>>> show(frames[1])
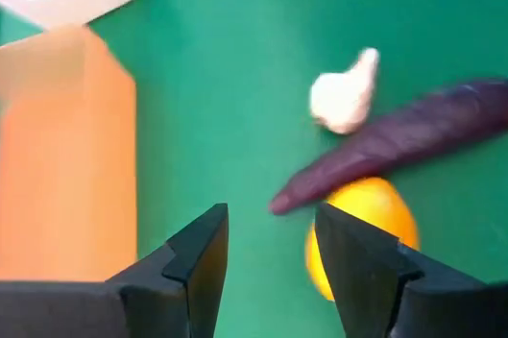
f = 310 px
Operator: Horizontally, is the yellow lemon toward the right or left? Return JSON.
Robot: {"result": "right"}
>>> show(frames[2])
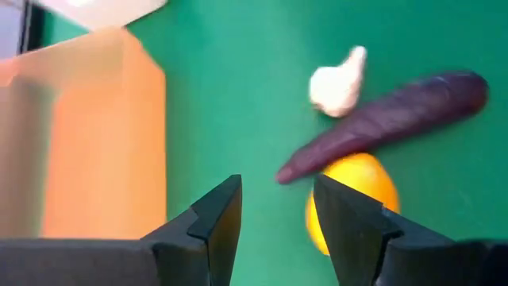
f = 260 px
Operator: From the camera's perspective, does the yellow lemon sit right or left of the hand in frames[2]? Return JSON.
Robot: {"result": "right"}
